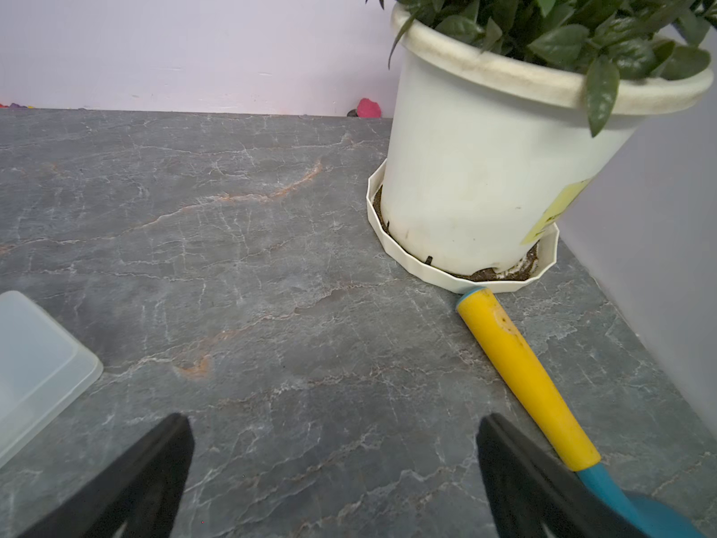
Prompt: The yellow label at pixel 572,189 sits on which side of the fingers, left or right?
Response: right

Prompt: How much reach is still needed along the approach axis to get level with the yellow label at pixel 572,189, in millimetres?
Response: approx. 114 mm

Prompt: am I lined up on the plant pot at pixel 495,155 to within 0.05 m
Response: no

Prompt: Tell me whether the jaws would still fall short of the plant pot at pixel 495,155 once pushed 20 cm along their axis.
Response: no

